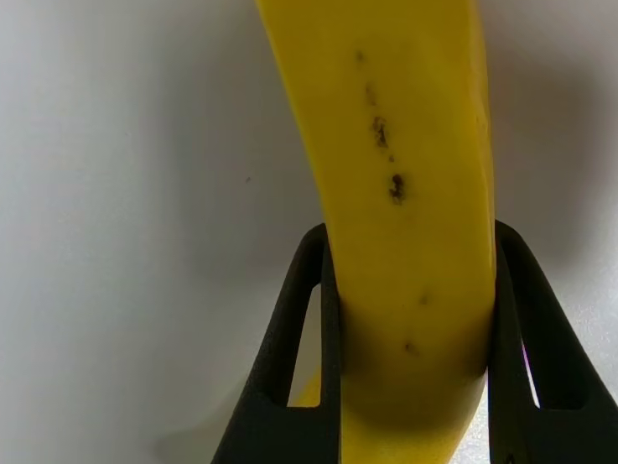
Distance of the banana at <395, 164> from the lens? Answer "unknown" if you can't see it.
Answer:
Approximately 85 mm.
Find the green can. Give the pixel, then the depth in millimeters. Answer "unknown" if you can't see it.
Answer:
unknown
